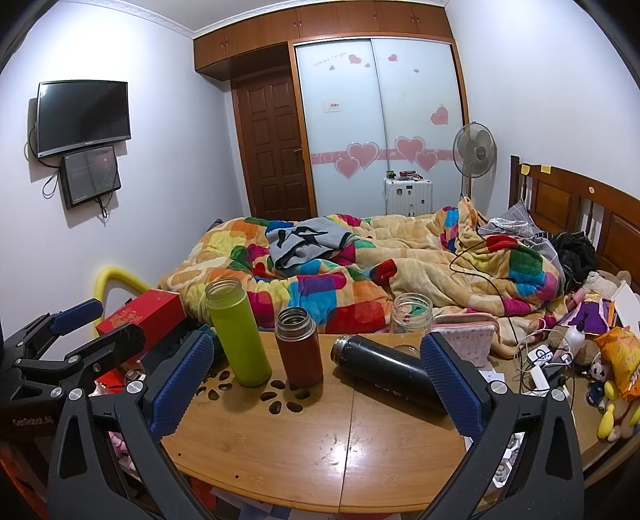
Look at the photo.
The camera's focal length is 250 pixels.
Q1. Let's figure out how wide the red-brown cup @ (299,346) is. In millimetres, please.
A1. 56

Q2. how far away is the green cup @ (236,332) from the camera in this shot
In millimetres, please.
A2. 325

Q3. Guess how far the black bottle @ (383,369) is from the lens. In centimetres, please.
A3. 31.3

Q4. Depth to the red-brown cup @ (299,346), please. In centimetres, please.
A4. 32.0

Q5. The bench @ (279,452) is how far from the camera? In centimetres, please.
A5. 25.6

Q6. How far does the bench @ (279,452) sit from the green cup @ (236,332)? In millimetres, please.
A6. 179

